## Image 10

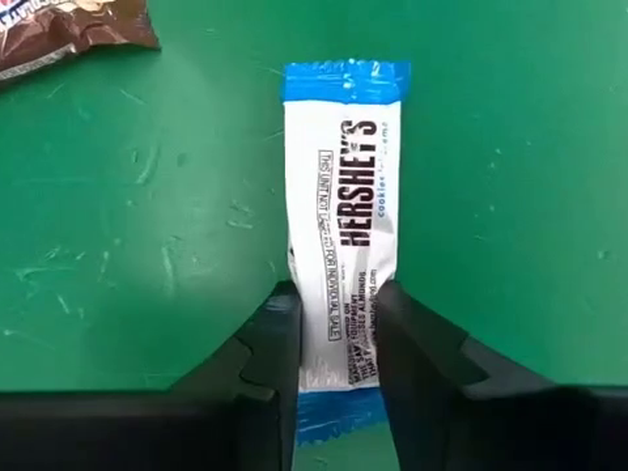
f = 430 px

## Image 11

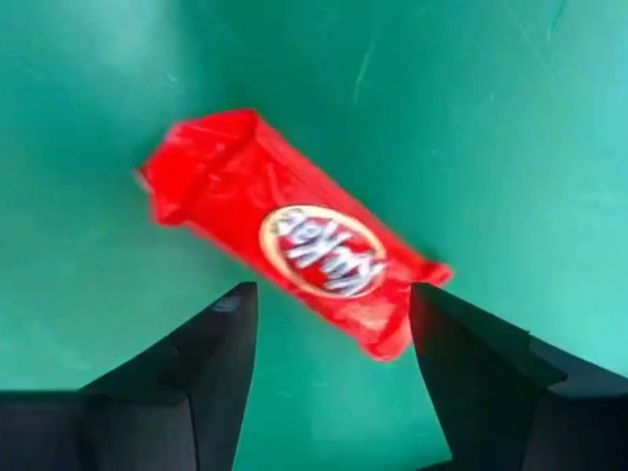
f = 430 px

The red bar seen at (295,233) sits 119 mm from the camera.
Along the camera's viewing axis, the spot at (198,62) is 97 mm out.
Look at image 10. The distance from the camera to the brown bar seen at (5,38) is 104 mm.
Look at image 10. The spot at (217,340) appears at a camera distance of 115 mm.
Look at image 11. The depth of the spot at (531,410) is 61 mm.
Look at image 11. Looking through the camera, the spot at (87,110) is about 97 mm away.
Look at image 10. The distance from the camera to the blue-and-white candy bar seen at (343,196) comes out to 101 mm.
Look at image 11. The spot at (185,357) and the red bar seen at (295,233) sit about 60 mm from each other.
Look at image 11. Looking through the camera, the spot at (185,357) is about 64 mm away.
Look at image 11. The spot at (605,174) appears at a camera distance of 139 mm.
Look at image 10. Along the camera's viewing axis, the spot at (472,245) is 116 mm out.
